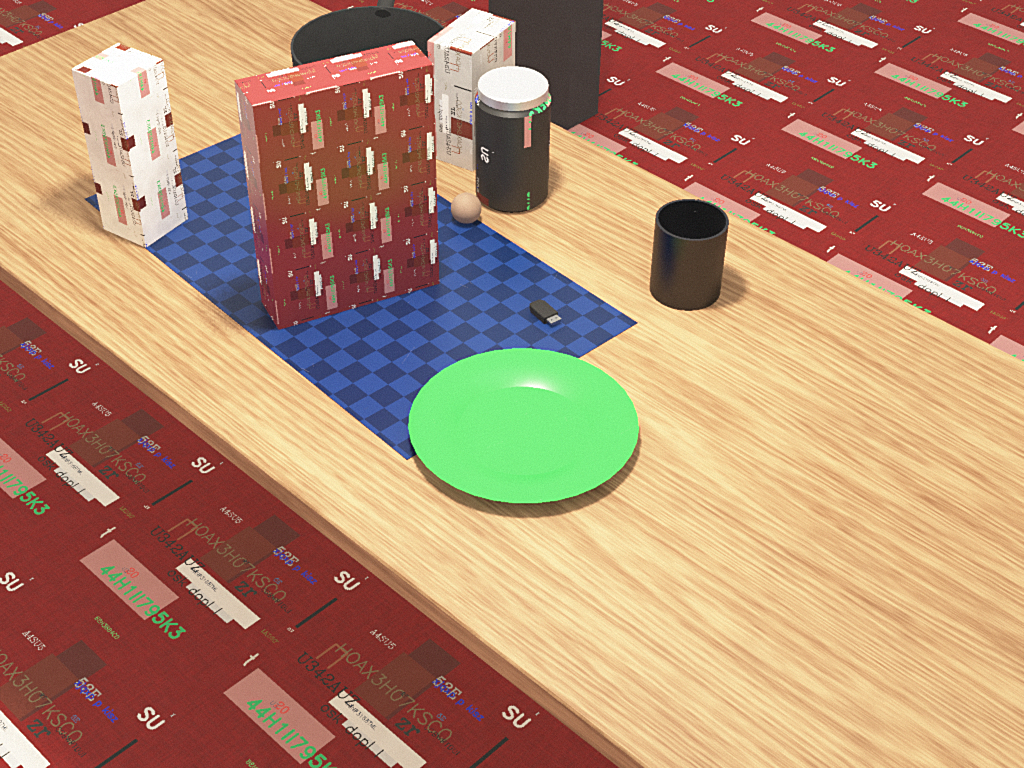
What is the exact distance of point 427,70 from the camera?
4.973ft

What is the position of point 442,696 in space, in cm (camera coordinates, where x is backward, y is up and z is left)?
(-203.7, -42.2, 9.4)

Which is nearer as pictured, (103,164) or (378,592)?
(103,164)

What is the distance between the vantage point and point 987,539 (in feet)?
4.607

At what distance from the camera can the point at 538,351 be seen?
1.582 m

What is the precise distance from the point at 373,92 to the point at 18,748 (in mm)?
1029

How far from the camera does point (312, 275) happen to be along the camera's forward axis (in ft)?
5.265

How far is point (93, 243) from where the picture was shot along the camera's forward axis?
1.749 metres

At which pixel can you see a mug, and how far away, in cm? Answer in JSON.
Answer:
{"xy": [688, 261], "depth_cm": 162.0}

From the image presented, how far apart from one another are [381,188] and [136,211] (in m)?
0.319

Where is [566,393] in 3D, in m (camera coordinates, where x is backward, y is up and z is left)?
(-1.546, -0.010, -0.056)

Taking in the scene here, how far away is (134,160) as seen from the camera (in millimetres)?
1670

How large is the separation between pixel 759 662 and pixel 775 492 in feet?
0.691

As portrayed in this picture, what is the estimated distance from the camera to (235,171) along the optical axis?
186.6 cm

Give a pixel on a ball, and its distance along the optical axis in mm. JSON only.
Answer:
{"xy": [466, 208], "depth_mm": 1759}

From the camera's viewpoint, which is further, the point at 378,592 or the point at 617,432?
the point at 378,592

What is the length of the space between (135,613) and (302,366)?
72.9 cm

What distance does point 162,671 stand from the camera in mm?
2065

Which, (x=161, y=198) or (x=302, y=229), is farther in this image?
(x=161, y=198)
